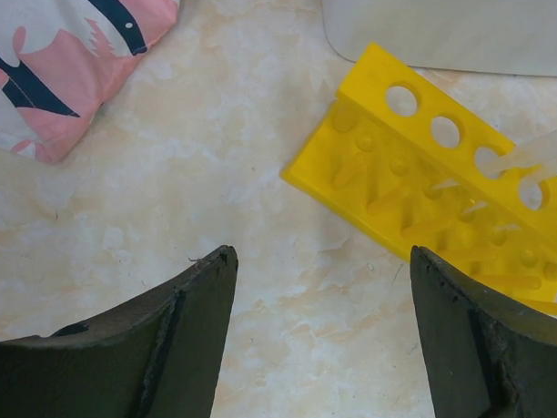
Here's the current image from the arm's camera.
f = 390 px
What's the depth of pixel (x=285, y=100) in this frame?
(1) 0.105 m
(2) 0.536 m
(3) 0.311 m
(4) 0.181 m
3
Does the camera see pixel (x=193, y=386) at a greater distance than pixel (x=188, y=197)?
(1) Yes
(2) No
2
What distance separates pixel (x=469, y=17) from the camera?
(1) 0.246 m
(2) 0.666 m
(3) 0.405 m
1
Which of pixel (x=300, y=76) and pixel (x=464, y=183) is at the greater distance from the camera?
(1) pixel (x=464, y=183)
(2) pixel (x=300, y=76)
2
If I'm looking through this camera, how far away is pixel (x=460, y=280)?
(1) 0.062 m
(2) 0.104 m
2
